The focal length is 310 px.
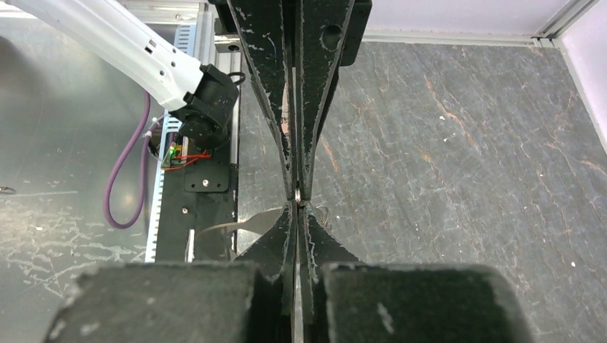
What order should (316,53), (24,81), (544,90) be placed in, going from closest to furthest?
(316,53) → (24,81) → (544,90)

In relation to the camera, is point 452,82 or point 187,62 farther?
point 452,82

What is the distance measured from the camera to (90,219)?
18.09 inches

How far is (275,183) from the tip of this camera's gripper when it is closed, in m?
0.364

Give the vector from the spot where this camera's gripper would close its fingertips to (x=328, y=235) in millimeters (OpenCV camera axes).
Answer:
(10, 4, -48)

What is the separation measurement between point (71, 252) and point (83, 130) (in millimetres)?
200

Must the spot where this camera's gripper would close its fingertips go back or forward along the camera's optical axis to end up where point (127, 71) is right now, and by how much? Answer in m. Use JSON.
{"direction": "forward", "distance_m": 0.200}

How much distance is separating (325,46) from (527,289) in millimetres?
556

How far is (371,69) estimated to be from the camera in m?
0.615

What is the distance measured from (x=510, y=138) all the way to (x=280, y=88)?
614 mm

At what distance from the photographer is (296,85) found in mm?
126

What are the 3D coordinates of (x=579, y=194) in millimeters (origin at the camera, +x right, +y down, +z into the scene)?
(503, 39, 556)

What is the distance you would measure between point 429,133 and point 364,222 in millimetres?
218

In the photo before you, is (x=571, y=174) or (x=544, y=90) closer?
(x=571, y=174)

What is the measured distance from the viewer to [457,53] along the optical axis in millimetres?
651

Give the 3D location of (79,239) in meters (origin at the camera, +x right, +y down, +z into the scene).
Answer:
(-0.326, 0.098, 0.448)

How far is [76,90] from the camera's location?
1.757 ft

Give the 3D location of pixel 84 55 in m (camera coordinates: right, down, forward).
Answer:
(-0.399, -0.216, 0.563)

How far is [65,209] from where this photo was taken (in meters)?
0.462

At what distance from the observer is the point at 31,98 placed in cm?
52.2

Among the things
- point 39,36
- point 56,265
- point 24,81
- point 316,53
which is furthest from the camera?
point 39,36

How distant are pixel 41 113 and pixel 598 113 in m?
1.049

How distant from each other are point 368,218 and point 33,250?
1.631 ft

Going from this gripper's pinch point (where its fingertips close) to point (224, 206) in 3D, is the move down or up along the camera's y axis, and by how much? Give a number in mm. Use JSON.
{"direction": "down", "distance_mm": 37}

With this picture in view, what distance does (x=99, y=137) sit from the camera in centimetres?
50.8

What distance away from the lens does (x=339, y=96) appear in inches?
23.01

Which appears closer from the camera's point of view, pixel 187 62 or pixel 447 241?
pixel 187 62
